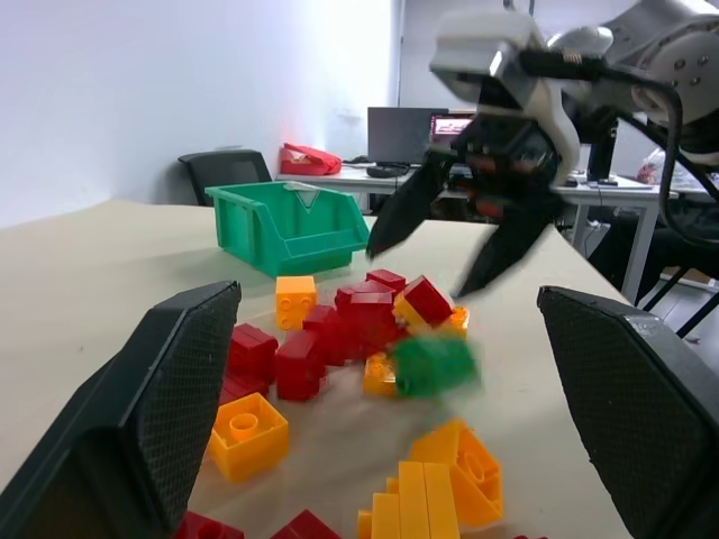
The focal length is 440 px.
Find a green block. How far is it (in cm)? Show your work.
Position in the image: (435, 364)
Edge pixels: (395, 372), (471, 356)
Size in pixels = √((471 − 395)² + (372 − 356)²) = 78 px
Physical size ≈ 4.6 cm
Distance = focal length × physical size ÷ size in pixels = 440 × 4.6 ÷ 78 = 25.9 cm
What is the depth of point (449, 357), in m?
0.256
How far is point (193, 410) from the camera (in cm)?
7.4
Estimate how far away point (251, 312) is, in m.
0.399
